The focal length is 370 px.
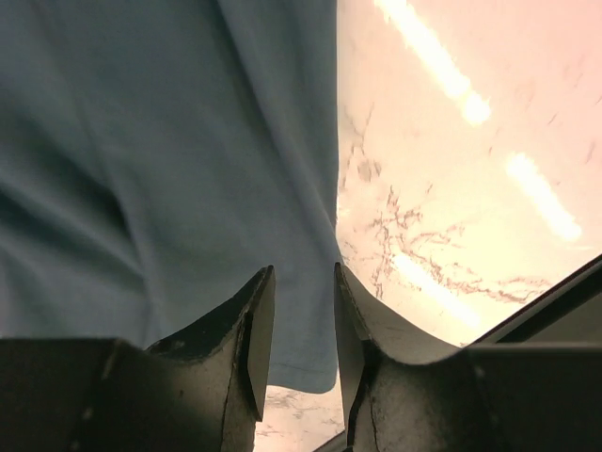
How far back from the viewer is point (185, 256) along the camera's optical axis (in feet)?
0.707

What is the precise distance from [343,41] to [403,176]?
0.251ft

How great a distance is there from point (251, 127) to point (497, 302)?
0.210 meters

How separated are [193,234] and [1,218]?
0.311ft

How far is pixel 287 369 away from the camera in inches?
10.80

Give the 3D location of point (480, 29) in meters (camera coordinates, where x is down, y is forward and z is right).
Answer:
(-0.092, 0.169, 0.080)

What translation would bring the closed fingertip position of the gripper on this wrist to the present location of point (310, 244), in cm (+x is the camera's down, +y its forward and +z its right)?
(-0.9, 7.0, 0.4)

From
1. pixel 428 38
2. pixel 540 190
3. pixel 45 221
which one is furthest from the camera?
pixel 540 190

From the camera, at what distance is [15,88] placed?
0.529 feet

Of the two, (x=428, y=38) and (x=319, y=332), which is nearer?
(x=428, y=38)

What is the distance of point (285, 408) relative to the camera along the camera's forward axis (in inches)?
11.78

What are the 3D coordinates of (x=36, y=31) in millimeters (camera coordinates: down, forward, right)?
(-81, 152, -112)

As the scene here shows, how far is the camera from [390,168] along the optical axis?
0.200 meters

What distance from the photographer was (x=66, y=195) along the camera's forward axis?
0.615ft

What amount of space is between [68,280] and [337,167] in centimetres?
16.6

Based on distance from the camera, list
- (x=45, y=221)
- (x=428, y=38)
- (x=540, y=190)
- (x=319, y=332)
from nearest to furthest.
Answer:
1. (x=428, y=38)
2. (x=45, y=221)
3. (x=540, y=190)
4. (x=319, y=332)

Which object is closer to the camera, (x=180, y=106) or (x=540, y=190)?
(x=180, y=106)

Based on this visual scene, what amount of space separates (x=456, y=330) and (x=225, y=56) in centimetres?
23.9

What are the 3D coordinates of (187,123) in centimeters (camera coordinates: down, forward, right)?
(-5.0, 17.6, -5.7)

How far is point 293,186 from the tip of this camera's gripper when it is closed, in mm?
63

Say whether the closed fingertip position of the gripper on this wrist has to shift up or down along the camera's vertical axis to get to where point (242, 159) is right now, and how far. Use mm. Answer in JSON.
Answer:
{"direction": "up", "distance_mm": 53}

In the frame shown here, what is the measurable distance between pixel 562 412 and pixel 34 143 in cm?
21.5

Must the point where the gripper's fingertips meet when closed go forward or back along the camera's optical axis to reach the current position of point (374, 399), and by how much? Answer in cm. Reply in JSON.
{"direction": "back", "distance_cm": 8.4}

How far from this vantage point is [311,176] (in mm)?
194

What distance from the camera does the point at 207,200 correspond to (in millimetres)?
198

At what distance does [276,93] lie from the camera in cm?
17.4

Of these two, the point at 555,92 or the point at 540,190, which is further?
the point at 540,190
